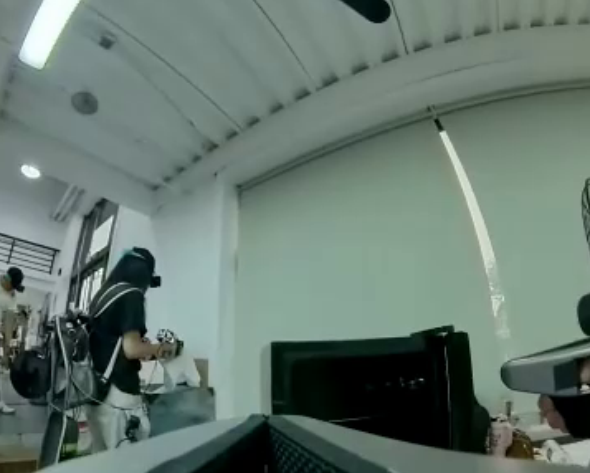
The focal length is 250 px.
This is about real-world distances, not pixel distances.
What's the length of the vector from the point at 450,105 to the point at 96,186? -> 3.10 m
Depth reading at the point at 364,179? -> 1.77 m
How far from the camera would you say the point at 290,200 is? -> 2.00 m
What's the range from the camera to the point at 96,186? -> 2.09 m
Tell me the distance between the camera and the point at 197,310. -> 1.77 m
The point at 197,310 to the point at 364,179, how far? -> 1.56 m
